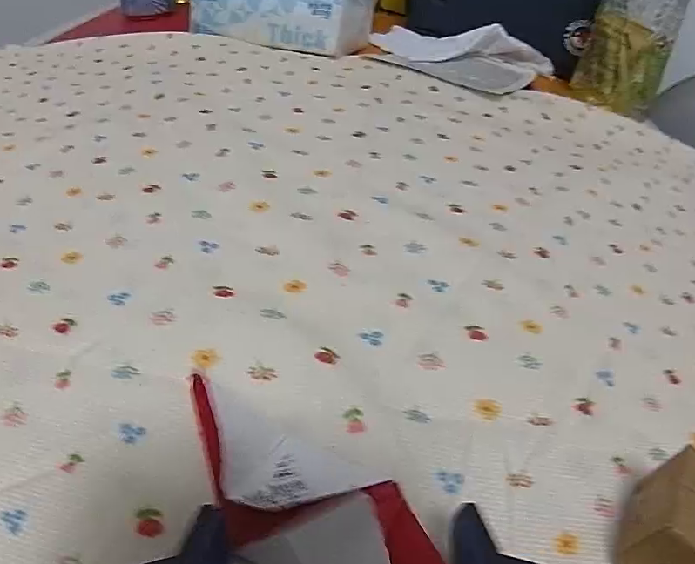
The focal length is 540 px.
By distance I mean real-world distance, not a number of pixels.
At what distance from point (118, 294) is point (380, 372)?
0.094 meters

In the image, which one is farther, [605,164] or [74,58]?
[74,58]

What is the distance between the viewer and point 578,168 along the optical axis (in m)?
0.325

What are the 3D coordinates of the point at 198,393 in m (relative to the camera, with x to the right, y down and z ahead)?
(-0.042, 0.031, 0.145)

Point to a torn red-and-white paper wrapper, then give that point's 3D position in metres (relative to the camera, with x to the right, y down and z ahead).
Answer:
[310, 521], at (-0.008, 0.054, 0.113)

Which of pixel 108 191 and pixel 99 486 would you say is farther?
pixel 108 191

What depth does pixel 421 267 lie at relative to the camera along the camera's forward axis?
211 millimetres

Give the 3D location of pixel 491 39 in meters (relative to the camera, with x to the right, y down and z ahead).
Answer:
(0.143, -0.250, 0.490)

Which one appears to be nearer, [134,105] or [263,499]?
[263,499]

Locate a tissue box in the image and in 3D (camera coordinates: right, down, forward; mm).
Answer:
(284, 7), at (-48, -224, 389)

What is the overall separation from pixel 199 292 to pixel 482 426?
104mm

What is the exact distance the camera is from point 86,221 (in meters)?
0.207

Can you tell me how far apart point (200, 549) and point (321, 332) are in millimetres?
93

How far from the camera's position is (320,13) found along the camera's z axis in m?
0.384

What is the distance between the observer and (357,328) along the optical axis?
0.588 feet

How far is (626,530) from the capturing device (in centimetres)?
12.7

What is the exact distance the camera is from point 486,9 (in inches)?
19.45

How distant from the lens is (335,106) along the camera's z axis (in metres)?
0.330

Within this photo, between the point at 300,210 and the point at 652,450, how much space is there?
16.8 cm
